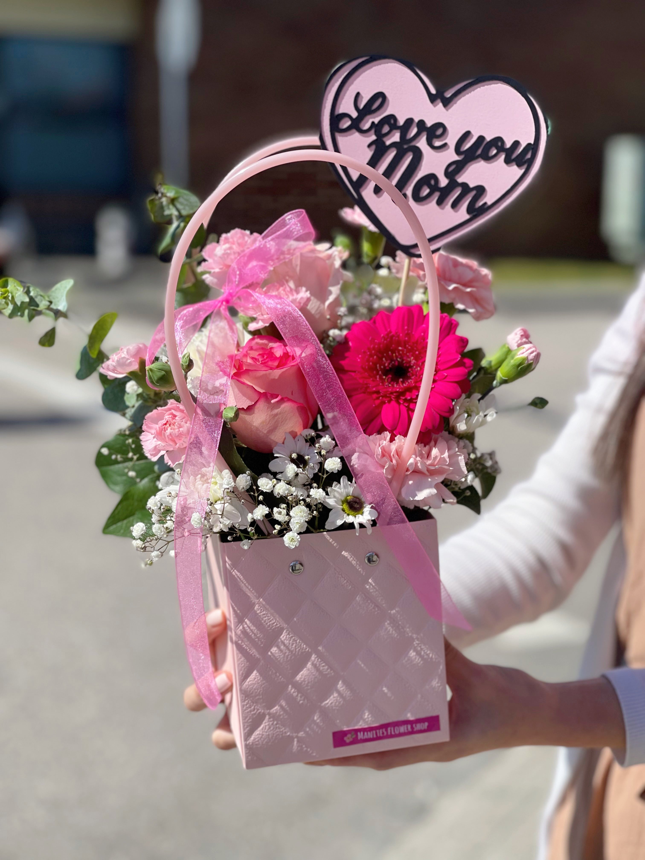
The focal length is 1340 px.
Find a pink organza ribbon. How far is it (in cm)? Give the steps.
Location: (327, 402)
Edge pixels: (220, 698), (248, 251)
Size in the image = √((248 - 220)² + (698 - 251)²) = 448 px
Physical size ≈ 26.4 cm
Depth = focal length × physical size / size in the image = 1340 × 26.4 / 448 = 79.0 cm
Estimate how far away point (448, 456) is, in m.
0.786
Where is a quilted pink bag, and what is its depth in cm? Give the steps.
Location: (320, 593)
Edge pixels: (260, 150), (337, 753)
Size in the image = √((337 - 260)² + (753 - 150)²) = 608 px
Physical size ≈ 37.1 cm
Depth = focal length × physical size / size in the image = 1340 × 37.1 / 608 = 81.8 cm
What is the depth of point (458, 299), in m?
0.833
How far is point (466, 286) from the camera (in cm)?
83.4
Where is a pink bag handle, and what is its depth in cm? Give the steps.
Location: (288, 158)
Edge pixels: (226, 176), (430, 388)
Size in the image = √((430 - 226)² + (388 - 176)²) = 294 px
Physical size ≈ 16.7 cm
Depth = focal length × physical size / size in the image = 1340 × 16.7 / 294 = 76.1 cm
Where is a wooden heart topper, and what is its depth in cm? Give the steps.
Location: (431, 144)
Edge pixels: (323, 117), (534, 172)
Size in the image = √((534 - 323)² + (172 - 117)²) = 218 px
Physical size ≈ 13.2 cm
Depth = focal length × physical size / size in the image = 1340 × 13.2 / 218 = 81.1 cm
